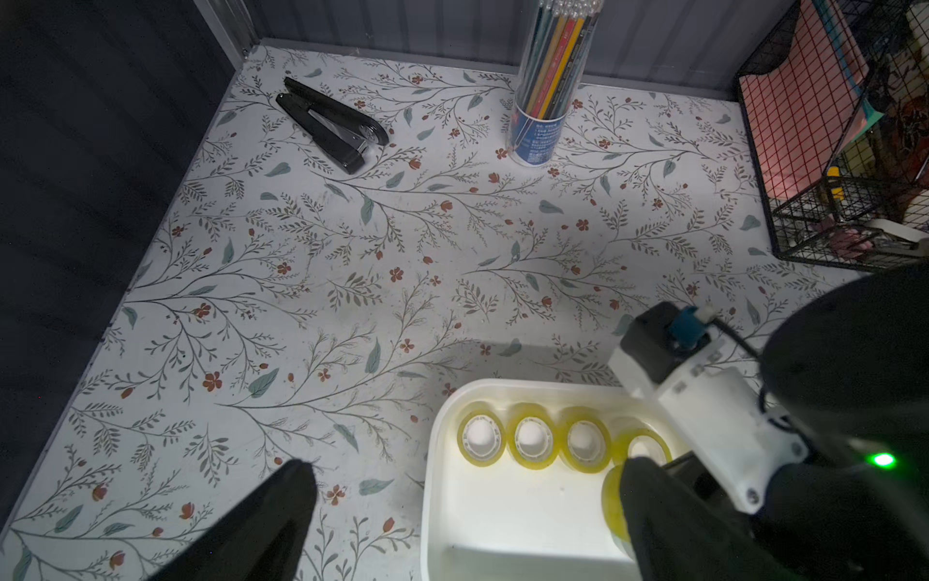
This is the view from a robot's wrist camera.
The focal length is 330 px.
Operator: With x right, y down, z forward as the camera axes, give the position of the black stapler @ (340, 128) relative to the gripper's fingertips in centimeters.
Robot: (-15.9, -24.5, 32.4)
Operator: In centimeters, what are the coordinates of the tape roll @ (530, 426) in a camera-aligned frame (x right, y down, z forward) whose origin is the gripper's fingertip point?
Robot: (6.5, 7.5, 22.2)
